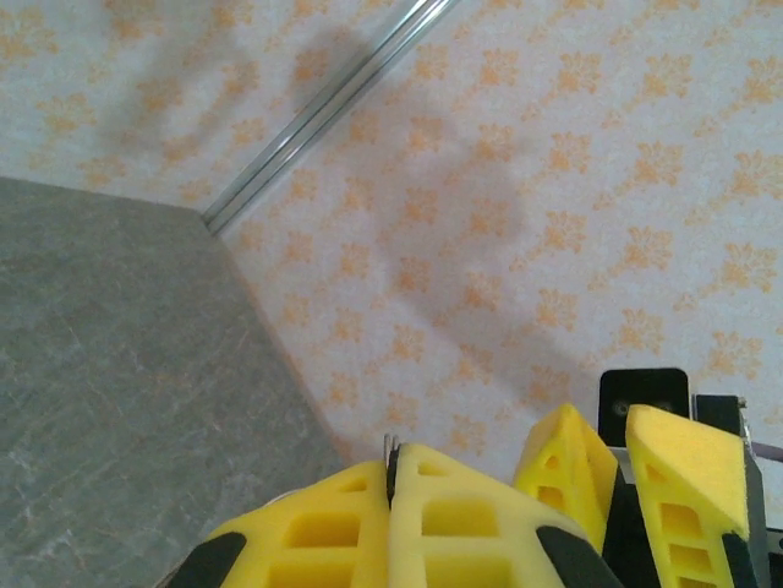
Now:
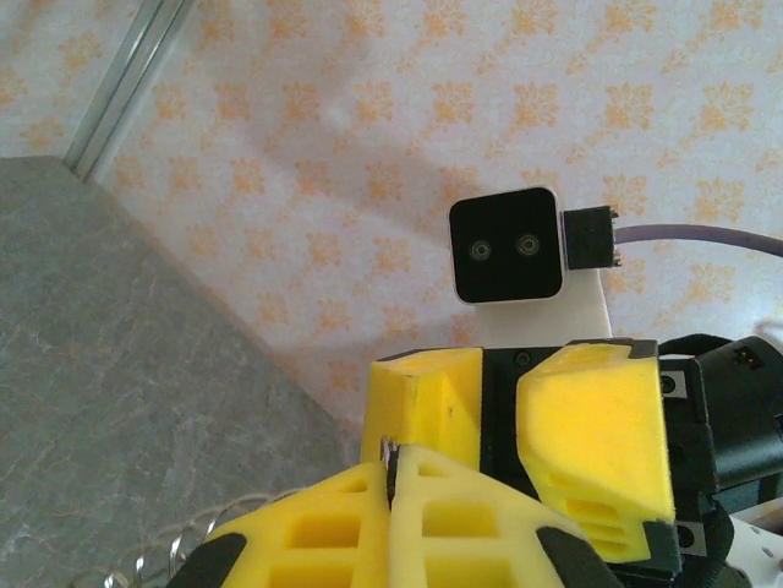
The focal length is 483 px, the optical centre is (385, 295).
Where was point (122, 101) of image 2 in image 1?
[266, 176]
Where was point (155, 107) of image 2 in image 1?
[291, 186]
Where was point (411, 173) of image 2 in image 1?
[510, 288]
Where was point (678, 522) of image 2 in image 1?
moved
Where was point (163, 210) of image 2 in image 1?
[270, 274]
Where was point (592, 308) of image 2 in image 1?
moved
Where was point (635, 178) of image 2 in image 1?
[749, 339]
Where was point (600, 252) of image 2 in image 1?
moved
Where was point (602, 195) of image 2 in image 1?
[709, 350]
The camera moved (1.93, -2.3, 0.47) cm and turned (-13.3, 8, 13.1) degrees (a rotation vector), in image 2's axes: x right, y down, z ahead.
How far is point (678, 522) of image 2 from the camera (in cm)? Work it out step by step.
In image 1: it moved, so can't triangulate
Estimated depth ~ 14.3 cm
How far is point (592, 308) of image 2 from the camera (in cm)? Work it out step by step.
In image 1: it moved, so can't triangulate
Estimated depth ~ 17.9 cm
